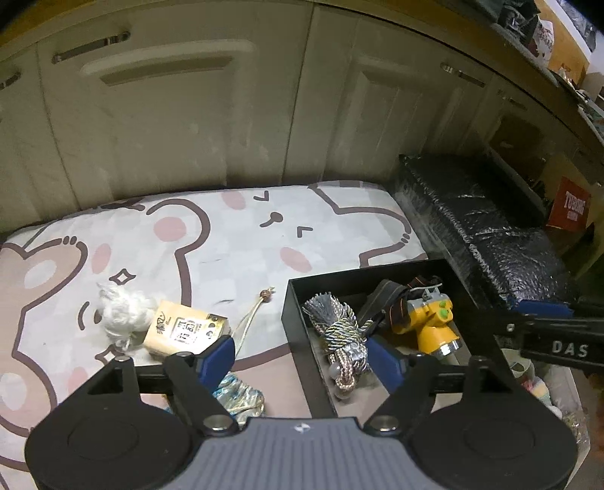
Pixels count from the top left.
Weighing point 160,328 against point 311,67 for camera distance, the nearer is point 160,328.
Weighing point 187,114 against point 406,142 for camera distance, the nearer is point 187,114.
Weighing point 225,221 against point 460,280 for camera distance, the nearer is point 460,280.
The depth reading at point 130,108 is 264 mm.
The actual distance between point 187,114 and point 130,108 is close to 80 mm.
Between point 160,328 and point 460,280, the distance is 344 mm.
